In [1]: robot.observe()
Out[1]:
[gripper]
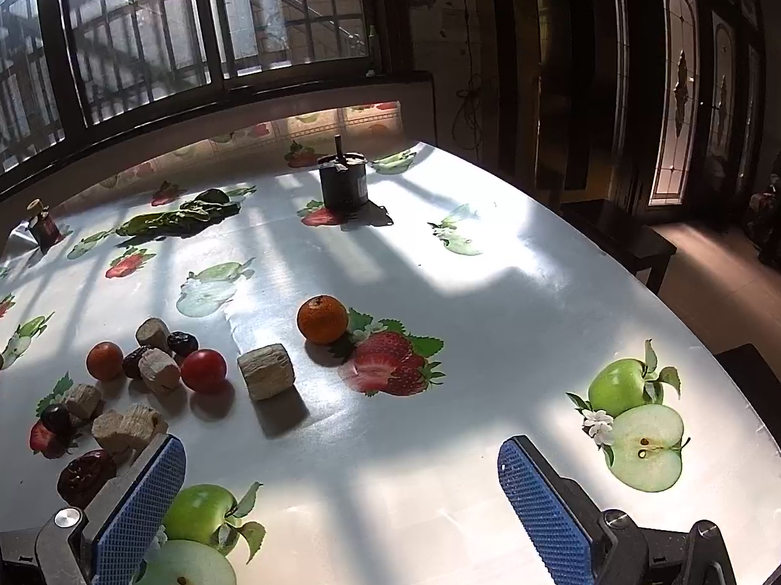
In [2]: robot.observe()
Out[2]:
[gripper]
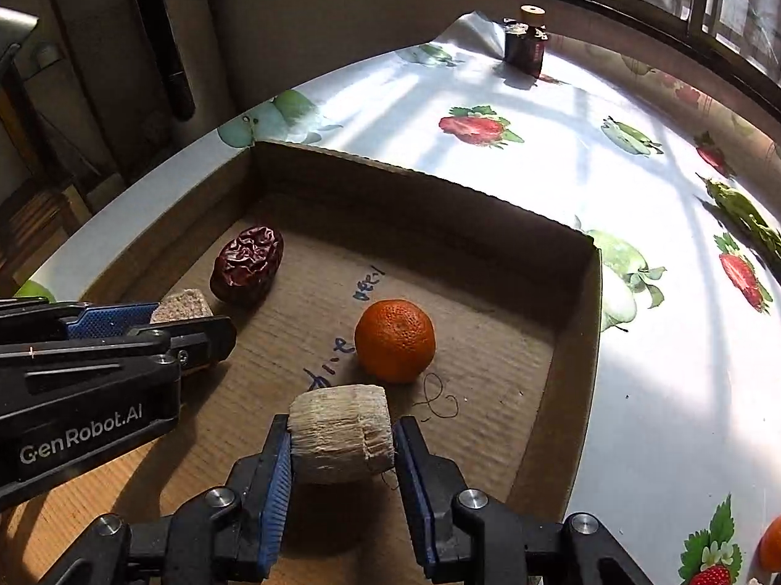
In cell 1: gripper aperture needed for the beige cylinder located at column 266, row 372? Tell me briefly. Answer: roughly 2.9 cm
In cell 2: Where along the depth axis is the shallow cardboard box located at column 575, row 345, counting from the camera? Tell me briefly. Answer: The camera is 13.0 cm from the shallow cardboard box located at column 575, row 345.
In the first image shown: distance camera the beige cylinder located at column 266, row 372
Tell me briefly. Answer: 21.3 cm.
